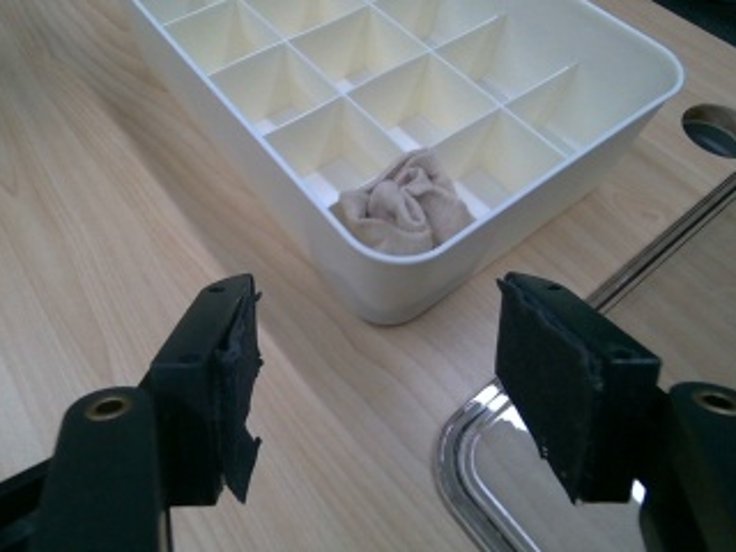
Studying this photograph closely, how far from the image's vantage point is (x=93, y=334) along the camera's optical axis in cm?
24.6

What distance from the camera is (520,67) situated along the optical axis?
0.33 metres

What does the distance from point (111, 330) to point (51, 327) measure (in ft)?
0.10

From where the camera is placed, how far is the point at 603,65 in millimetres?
289

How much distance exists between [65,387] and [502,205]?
0.716 ft

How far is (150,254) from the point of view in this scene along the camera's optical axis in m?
0.27

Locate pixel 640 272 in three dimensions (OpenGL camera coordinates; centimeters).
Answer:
(14.8, 0.2, -28.2)

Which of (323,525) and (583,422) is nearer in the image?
(583,422)

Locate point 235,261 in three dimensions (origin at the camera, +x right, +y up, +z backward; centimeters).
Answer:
(-7.3, 0.8, -27.2)

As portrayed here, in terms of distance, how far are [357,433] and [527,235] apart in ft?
0.48

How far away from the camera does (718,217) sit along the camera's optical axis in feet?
0.99

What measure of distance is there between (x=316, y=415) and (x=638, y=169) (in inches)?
9.77

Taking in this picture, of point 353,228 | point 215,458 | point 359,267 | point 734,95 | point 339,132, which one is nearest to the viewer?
point 215,458

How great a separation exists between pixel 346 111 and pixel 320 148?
2.6 centimetres

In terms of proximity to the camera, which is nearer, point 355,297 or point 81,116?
point 355,297

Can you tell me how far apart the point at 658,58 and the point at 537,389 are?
250mm

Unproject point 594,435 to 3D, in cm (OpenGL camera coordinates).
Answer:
(3.2, -2.2, -7.2)

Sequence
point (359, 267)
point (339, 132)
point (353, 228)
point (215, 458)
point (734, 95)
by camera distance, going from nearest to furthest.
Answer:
point (215, 458), point (359, 267), point (353, 228), point (339, 132), point (734, 95)

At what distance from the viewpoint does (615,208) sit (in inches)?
11.98

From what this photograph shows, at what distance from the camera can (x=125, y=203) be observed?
0.29 metres

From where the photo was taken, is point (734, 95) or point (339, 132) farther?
point (734, 95)

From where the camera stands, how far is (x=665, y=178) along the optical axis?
318 millimetres

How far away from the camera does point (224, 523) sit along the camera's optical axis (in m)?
0.21
